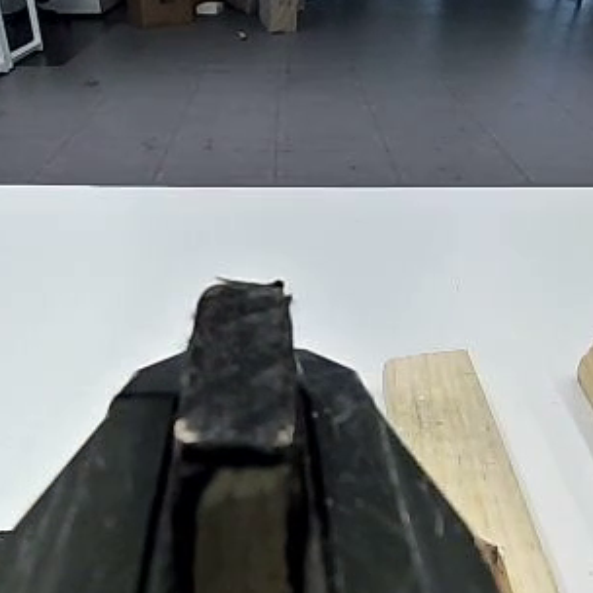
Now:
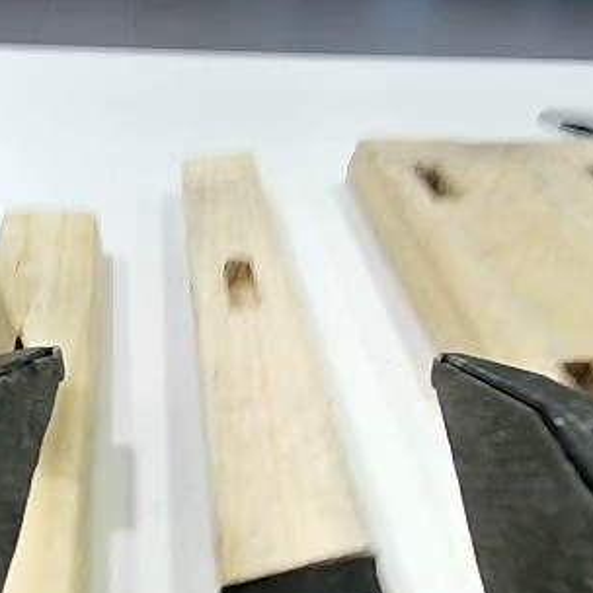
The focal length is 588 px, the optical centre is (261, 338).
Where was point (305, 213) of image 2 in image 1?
[532, 431]
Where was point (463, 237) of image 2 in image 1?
out of view
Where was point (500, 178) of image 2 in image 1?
out of view
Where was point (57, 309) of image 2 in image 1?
out of view
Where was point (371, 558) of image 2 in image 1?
out of view
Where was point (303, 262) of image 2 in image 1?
[543, 515]
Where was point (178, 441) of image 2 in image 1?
out of view
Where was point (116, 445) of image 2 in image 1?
out of view
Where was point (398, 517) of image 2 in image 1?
out of view
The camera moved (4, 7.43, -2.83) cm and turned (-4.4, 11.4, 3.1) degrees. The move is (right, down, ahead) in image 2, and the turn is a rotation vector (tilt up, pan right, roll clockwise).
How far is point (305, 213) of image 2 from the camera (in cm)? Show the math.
In image 1: (532, 431)
Lens distortion: small
Without the rotation = (532, 431) rotated by (4.4, -11.4, -3.1) degrees = (402, 370)
Parallax in y = 370 - 213 = 157 px
Pixels from centre = 370 - 338 = 32 px
Depth = (focal length * move down - pixels from centre * move ahead) / parallax = (588 * 7.43 - 32 * (-2.83)) / 157 = (4368.84 - (-90.56)) / 157 = 4459.4 / 157 = 28.4 cm
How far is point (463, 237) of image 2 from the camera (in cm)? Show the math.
In image 1: out of view, so can't triangulate
Depth: about 23.5 cm
